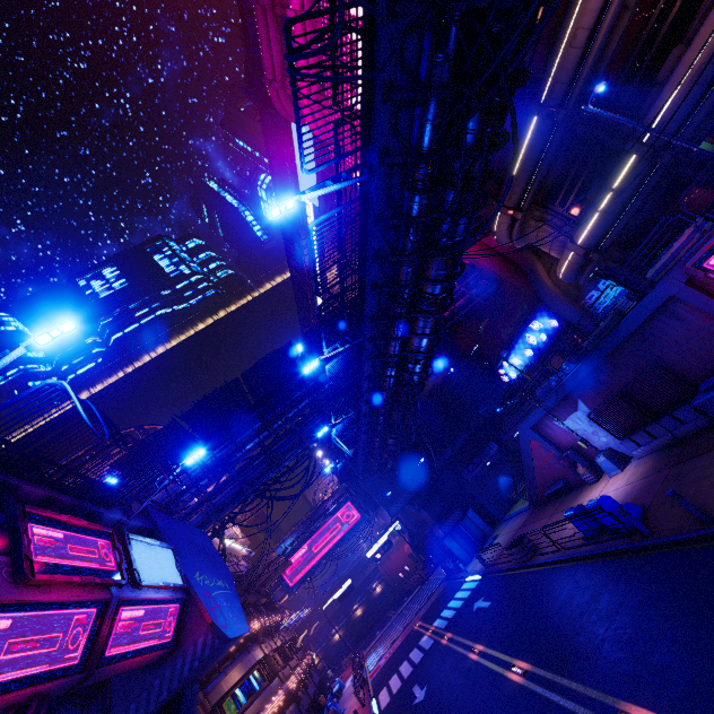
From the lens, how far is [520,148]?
60.4ft

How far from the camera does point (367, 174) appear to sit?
33.0 feet

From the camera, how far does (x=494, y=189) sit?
2142 centimetres

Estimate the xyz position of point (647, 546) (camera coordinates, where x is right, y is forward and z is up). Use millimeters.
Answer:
(9070, 11274, -5902)

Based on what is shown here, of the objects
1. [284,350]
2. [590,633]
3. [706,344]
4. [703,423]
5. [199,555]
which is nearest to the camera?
[590,633]

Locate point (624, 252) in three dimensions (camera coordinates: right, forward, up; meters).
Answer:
(13.52, 18.30, 5.29)

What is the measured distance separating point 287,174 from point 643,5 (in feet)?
135

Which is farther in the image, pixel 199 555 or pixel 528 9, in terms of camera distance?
pixel 199 555

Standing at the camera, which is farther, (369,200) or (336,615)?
(336,615)

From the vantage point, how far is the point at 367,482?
3519 cm

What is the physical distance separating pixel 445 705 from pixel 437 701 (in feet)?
4.14

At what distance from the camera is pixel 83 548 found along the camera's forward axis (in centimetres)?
869

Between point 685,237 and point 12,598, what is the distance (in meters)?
19.4

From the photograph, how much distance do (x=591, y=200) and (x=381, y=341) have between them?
42.4 feet

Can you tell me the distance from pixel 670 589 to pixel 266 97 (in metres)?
43.8

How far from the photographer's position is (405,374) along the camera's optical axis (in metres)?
20.6

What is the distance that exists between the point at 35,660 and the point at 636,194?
24.8 metres

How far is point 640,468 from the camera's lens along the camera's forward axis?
16.2 metres

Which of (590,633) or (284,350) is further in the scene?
(284,350)

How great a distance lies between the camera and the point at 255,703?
78.7ft

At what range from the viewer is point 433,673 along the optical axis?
62.8ft

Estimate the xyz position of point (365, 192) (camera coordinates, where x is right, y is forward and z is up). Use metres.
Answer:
(0.26, 10.95, 4.98)

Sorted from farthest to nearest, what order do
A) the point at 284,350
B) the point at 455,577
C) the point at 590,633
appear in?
the point at 455,577
the point at 284,350
the point at 590,633
